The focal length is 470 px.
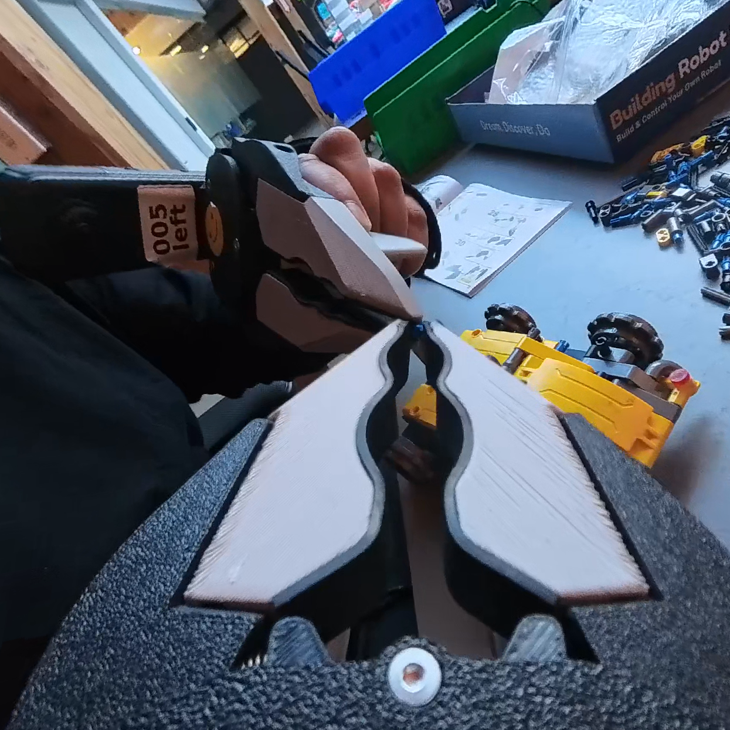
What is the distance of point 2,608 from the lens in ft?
0.776

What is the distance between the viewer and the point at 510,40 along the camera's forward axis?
543mm

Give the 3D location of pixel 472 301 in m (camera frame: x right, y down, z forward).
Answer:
(0.095, -0.053, 0.395)

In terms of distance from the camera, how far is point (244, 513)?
78mm

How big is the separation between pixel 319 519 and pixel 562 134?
0.472m

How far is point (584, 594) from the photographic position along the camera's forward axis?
0.060 meters

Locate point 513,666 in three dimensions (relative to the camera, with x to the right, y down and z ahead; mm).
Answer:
(17, 34, 50)

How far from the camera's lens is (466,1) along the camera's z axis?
1.167 m

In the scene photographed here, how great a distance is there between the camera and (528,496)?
75 mm

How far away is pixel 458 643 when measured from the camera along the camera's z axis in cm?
20.8

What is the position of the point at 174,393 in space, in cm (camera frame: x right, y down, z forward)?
(-15.4, 2.6, 41.4)

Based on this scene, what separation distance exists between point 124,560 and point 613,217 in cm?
38.3

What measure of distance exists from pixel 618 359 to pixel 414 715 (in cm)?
20.2

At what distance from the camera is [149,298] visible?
16.90 inches

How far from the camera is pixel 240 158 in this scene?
0.220 metres
